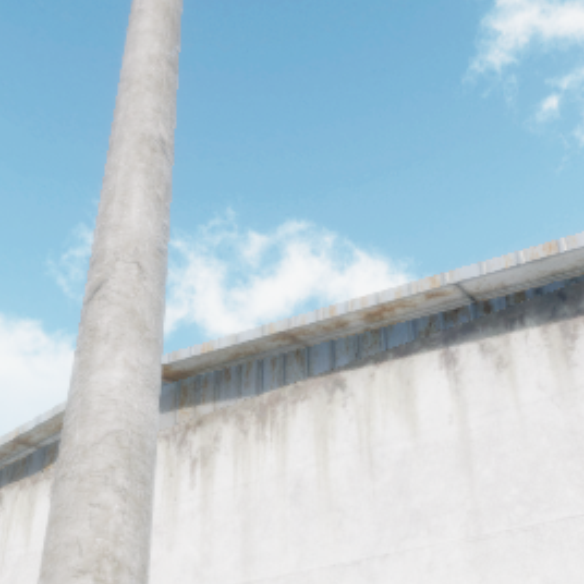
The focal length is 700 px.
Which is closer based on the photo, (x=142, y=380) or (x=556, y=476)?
(x=142, y=380)

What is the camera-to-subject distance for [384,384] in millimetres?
9088

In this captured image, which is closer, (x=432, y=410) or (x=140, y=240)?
(x=140, y=240)

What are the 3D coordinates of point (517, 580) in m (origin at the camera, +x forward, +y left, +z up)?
(6.81, -2.39, -3.08)

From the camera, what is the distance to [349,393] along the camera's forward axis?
9.42 m

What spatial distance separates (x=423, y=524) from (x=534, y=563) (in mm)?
1459

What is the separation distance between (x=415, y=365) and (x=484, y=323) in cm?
107

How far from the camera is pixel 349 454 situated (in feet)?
29.4

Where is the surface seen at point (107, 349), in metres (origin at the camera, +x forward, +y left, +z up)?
(3.13, 0.76, -0.27)

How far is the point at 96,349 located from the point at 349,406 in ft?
21.4

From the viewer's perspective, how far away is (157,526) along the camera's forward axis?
10788 millimetres

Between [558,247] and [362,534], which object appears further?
[362,534]

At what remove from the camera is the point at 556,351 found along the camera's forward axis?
765 centimetres

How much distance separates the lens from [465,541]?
739 cm

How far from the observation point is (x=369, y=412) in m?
9.05

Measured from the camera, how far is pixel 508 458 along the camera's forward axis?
24.5ft

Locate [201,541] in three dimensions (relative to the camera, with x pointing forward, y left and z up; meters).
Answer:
(10.06, 1.27, -3.66)

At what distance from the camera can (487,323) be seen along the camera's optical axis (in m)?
8.44

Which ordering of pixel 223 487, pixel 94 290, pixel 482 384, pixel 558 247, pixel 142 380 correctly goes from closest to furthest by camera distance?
1. pixel 142 380
2. pixel 94 290
3. pixel 558 247
4. pixel 482 384
5. pixel 223 487

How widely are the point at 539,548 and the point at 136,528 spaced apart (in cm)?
544

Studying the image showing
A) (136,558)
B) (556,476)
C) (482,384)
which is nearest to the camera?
(136,558)

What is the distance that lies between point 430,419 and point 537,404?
141 centimetres

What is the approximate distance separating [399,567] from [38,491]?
26.1ft
